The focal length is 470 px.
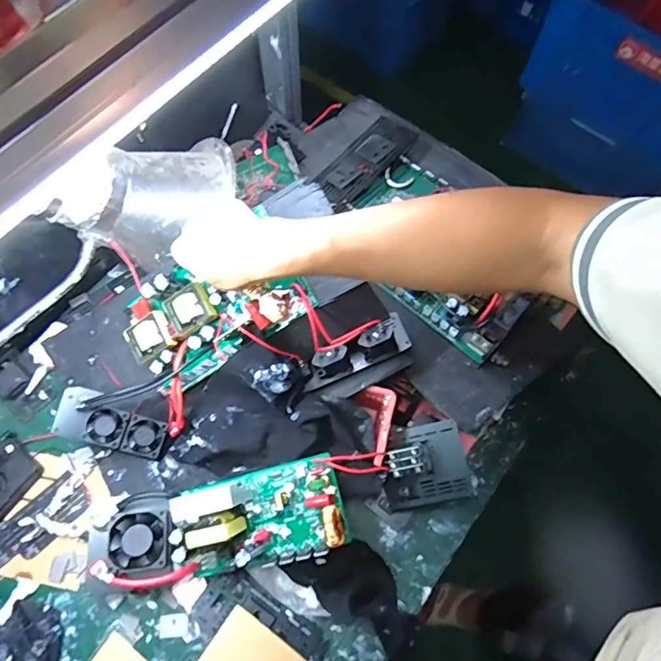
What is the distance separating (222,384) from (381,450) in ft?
0.643

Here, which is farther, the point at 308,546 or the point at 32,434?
the point at 32,434

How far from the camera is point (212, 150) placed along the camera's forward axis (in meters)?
0.617

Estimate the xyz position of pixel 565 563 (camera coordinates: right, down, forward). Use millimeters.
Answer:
(416, 413, 843)

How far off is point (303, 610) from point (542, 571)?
55.3 centimetres

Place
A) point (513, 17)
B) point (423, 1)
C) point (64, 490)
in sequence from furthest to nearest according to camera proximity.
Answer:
1. point (513, 17)
2. point (423, 1)
3. point (64, 490)

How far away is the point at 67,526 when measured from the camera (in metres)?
0.560

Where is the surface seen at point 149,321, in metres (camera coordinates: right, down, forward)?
(-0.205, -0.010, 0.538)

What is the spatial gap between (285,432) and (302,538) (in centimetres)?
11.5

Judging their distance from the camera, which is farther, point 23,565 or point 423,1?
point 423,1

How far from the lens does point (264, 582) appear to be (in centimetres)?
53.4

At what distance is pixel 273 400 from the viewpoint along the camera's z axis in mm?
530

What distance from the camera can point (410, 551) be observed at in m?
0.566

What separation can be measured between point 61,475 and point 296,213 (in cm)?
43.2

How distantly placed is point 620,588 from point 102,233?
0.958 m

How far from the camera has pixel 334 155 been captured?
77.3cm

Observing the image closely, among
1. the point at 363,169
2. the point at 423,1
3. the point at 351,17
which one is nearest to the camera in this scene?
the point at 363,169

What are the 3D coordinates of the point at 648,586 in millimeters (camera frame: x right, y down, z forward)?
(515, 414, 768)

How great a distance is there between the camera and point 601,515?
80.1 centimetres

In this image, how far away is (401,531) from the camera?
0.575 m

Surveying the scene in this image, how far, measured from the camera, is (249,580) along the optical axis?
54.0 centimetres

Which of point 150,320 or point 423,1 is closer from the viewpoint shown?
point 150,320

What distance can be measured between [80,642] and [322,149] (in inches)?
28.77
